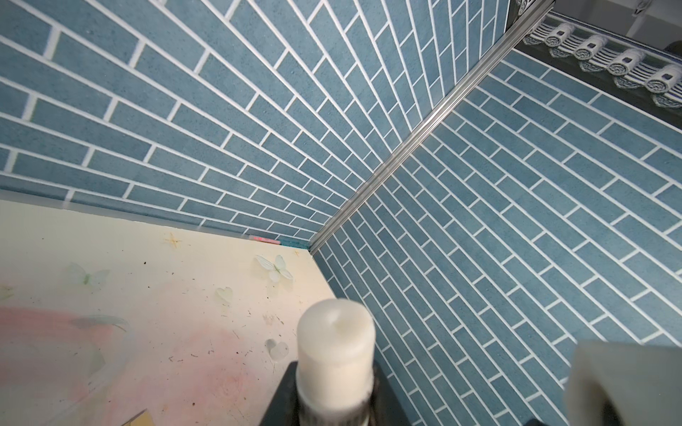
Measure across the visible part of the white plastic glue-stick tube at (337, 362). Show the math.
True size ≈ 2.1 cm
Edge pixels: (298, 361), (372, 364)
Size in pixels = √((372 - 298)² + (364 - 361)²) = 74 px
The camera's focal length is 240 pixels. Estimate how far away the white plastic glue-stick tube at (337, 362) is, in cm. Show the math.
Depth = focal length · true size / size in pixels = 240 · 2.1 / 74 = 6.8 cm
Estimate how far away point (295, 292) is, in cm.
63.1
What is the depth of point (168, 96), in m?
0.353
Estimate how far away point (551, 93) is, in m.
0.605
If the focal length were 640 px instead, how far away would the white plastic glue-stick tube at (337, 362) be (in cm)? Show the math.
Depth = focal length · true size / size in pixels = 640 · 2.1 / 74 = 18.2 cm
